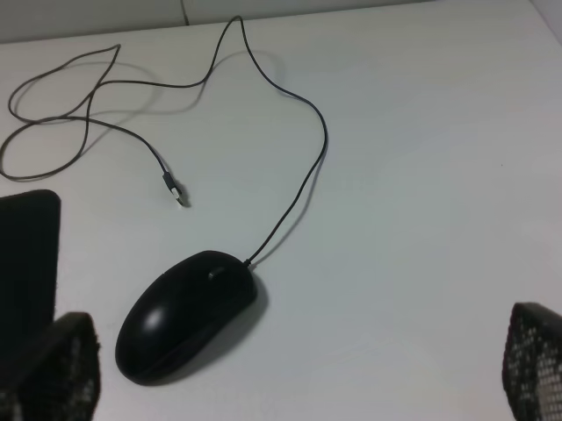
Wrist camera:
I'd like to know the distance between pixel (385, 205) and pixel (268, 397). I need it in cm. Digits only. Answer: 19.4
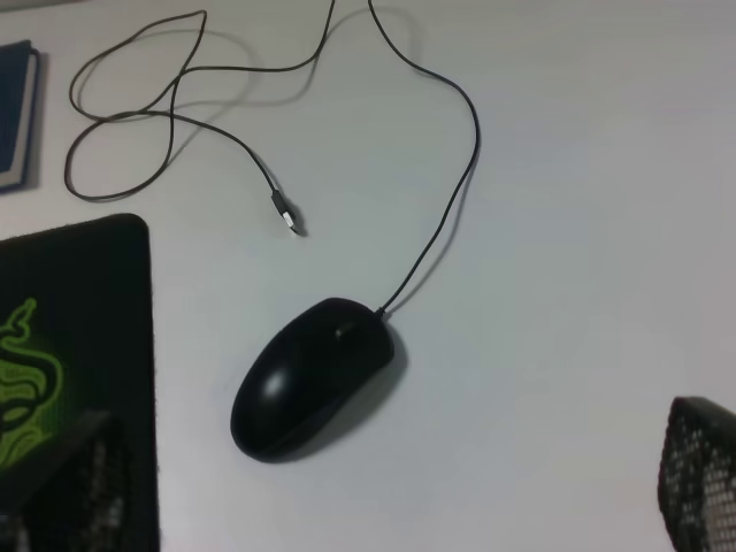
I'd like to know the distance between pixel (312, 409) and pixel (552, 429). I need it in cm. Digits only. Answer: 14.1
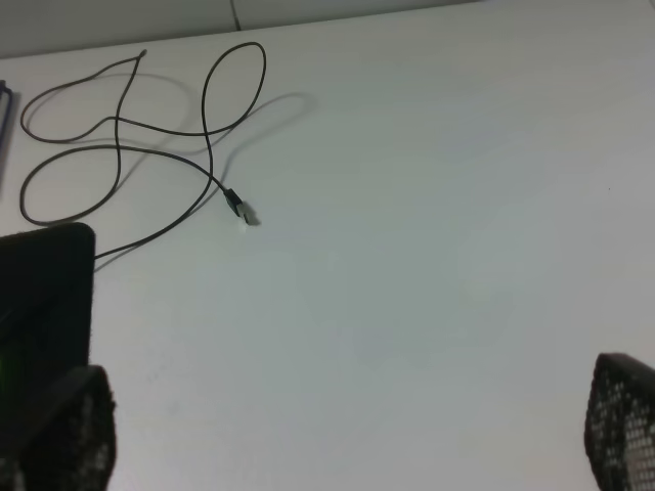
I'd like to know the distance between pixel (468, 268) and pixel (72, 209). I need it in cm. Digits only. Answer: 31.9
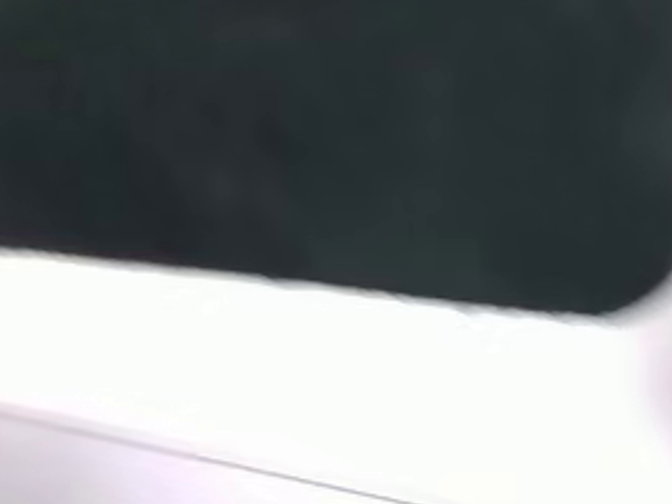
I'd like to know the distance between pixel (638, 111) and pixel (277, 262). I need it in cm. Digits only. Answer: 7.3
